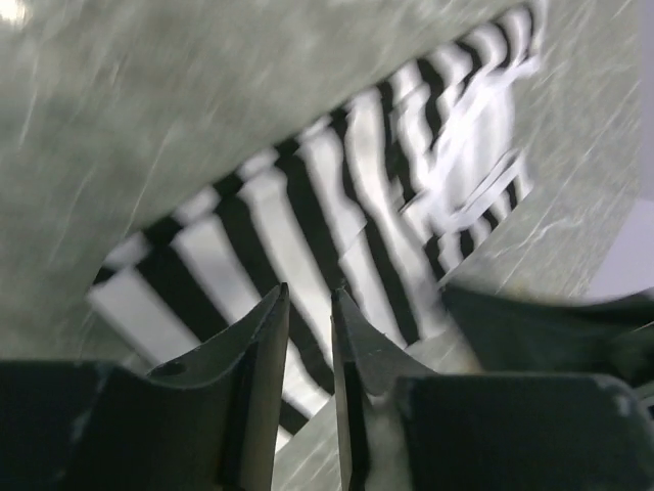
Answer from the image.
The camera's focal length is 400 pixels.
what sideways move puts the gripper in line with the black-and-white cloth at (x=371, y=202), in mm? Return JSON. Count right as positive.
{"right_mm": 34}
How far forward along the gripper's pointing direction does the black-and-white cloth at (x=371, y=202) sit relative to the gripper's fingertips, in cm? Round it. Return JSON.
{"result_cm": 11}
